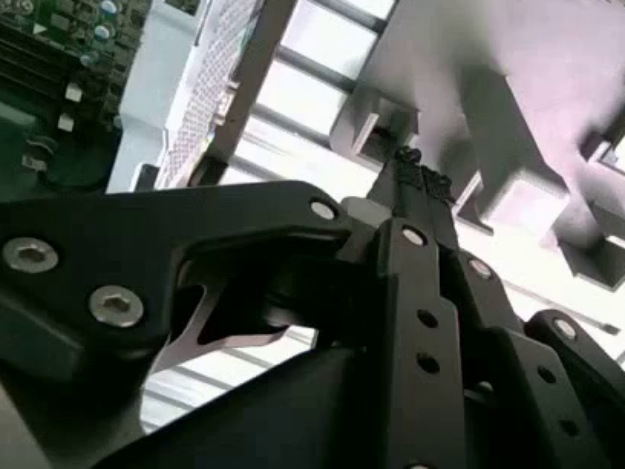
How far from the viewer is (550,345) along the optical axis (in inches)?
4.37

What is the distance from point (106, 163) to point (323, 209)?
28.8cm

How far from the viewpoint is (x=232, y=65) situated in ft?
1.036

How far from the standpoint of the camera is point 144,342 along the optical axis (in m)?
0.072

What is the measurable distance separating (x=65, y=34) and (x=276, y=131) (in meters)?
0.131

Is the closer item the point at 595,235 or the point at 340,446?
the point at 340,446

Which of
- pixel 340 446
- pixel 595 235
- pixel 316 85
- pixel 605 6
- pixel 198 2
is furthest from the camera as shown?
pixel 595 235

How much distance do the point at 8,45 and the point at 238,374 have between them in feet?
0.951

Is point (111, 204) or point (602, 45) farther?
point (602, 45)

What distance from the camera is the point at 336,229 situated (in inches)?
4.37

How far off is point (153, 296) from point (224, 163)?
313mm

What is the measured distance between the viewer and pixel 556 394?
8.7 centimetres

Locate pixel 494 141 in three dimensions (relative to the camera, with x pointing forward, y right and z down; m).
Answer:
(0.283, 0.086, -0.044)

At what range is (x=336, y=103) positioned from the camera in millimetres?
375

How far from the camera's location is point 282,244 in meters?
0.104

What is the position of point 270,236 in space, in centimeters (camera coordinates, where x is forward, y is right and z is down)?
(10.1, -0.7, 0.0)

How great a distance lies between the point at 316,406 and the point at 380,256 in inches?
1.49

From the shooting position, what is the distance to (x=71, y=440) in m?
0.069

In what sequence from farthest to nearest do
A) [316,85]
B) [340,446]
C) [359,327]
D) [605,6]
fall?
[316,85]
[605,6]
[359,327]
[340,446]

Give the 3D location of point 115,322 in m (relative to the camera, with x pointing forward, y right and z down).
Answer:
(0.072, -0.023, 0.010)

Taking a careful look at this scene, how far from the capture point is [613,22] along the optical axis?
323 mm

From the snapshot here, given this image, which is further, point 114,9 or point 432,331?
point 114,9

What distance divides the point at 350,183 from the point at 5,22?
220 millimetres
